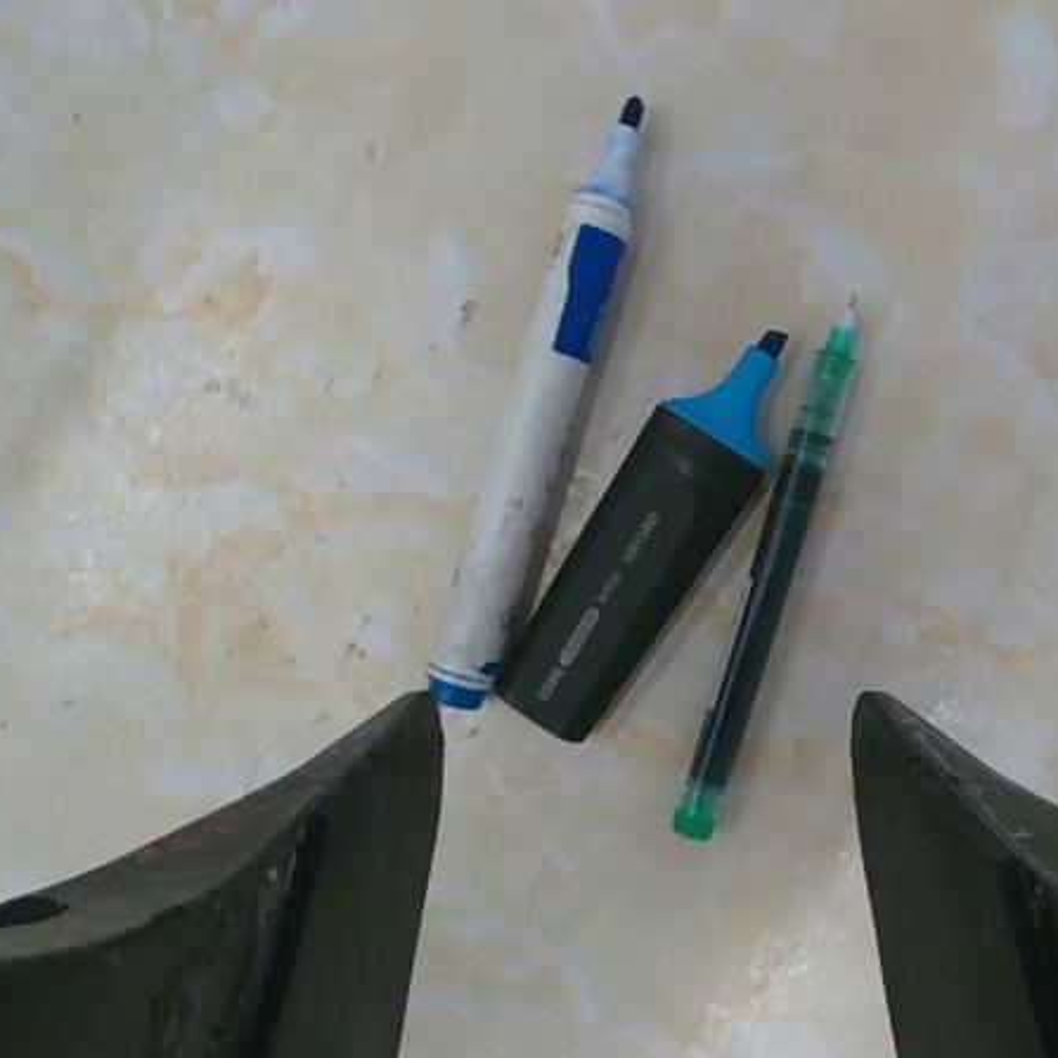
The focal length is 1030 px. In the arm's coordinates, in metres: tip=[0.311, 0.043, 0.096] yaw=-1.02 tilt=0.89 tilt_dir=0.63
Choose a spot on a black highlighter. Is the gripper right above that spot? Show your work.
Black highlighter: at (647, 569)
Where the gripper would land: (689, 671)
Offset right in the picture ≈ -0.008 m
Offset up in the picture ≈ 0.024 m
Picture right, in the arm's axes = (cos(yaw), sin(yaw)) = (cos(-1.02), sin(-1.02)) = (0.523, -0.852)
Picture up, in the arm's axes = (-sin(yaw), cos(yaw)) = (0.852, 0.523)
Move = offset right · picture right + offset up · picture up = -0.008 · (0.523, -0.852) + 0.024 · (0.852, 0.523) = (0.016, 0.019) m
New position = tip + move = (0.311, 0.043) + (0.016, 0.019) = (0.327, 0.062) m
Distance to move = √(0.016² + 0.019²) = 0.025 m
Lined up (within 0.02 m)? 0.025 ≥ 0.02, so no
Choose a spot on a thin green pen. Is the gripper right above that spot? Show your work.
Thin green pen: at (765, 581)
Where the gripper would land: (689, 671)
Offset right in the picture ≈ 0.018 m
Offset up in the picture ≈ 0.021 m
Picture right, in the arm's axes = (cos(yaw), sin(yaw)) = (cos(-1.02), sin(-1.02)) = (0.523, -0.852)
Picture up, in the arm's axes = (-sin(yaw), cos(yaw)) = (0.852, 0.523)
Move = offset right · picture right + offset up · picture up = 0.018 · (0.523, -0.852) + 0.021 · (0.852, 0.523) = (0.027, -0.004) m
New position = tip + move = (0.311, 0.043) + (0.027, -0.004) = (0.338, 0.039) m
Distance to move = √(0.027² + (-0.004)²) = 0.027 m
Lined up (within 0.02 m)? 0.027 ≥ 0.02, so no
